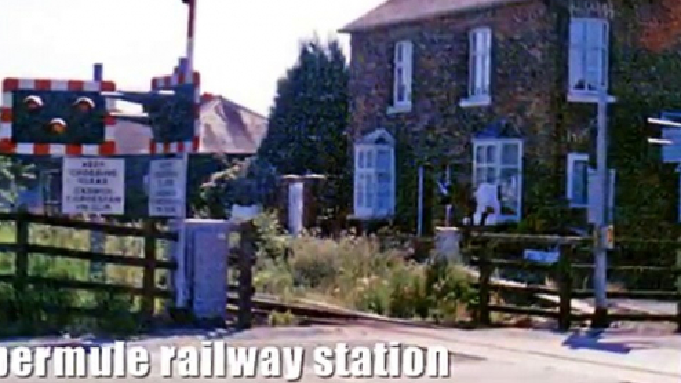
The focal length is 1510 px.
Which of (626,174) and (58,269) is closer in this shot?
(58,269)

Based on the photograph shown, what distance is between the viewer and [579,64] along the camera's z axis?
32961 mm

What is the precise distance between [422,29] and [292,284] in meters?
16.6

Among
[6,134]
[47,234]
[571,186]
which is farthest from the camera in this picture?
[571,186]

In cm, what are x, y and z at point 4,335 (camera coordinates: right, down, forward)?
(-314, 135, 1413)

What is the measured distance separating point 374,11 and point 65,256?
24.7 meters

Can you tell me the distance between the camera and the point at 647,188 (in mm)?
33010

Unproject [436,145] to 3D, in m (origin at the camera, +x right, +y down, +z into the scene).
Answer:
(2.29, -1.10, 36.02)

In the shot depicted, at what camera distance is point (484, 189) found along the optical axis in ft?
109

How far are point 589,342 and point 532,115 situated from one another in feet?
57.1

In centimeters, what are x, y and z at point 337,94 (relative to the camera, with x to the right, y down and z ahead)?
(-11, -299, 4630)

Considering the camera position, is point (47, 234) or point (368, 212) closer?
point (47, 234)

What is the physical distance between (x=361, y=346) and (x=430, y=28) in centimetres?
2276

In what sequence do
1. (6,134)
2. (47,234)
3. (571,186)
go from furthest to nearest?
1. (571,186)
2. (47,234)
3. (6,134)

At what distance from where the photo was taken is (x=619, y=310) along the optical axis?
756 inches

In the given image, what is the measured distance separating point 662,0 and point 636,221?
5.14 metres

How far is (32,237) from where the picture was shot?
17.5 metres

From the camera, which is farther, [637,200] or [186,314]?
[637,200]

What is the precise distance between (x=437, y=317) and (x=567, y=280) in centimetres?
172

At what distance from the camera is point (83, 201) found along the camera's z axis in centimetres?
1550

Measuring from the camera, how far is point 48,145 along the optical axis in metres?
15.4

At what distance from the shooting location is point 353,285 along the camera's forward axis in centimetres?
1973

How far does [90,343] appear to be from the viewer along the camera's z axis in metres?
13.6
